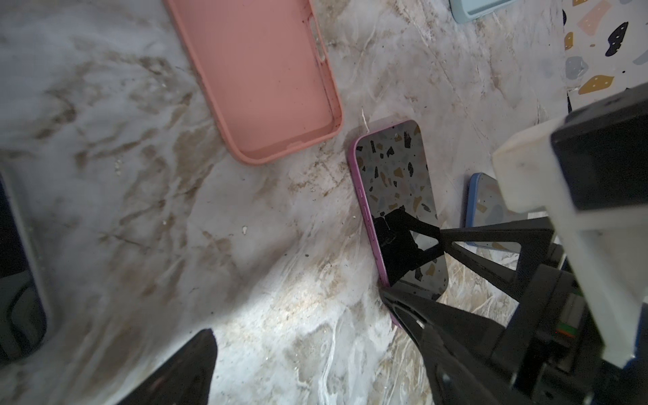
Find the depth of the empty pink phone case near [259, 77]. Answer in a sentence.
Answer: The empty pink phone case near [259, 77] sits about 12.7 cm away.
Is it the spot at [67, 80] or the spot at [290, 375] that's farther from the camera? Tell me briefly.
Answer: the spot at [290, 375]
So how far away from us is the spot at [572, 124] in this picture? Tell me briefly.
Answer: Approximately 7.6 cm.
Please report the distance between the lens and the spot at [170, 57]. Tell me briefly.
Answer: Looks like 10.6 cm.
Compute the norm of the vector from the empty pink phone case near [259, 77] to the spot at [67, 80]. Tell me briefly.
Answer: approx 7.8 cm
i need the depth for the spot at [55, 262]
Tell me briefly.
Answer: 8.8 cm from the camera.
Between the spot at [55, 262] and the spot at [290, 375], how far is it? Tell me briefly.
Answer: roughly 12.5 cm
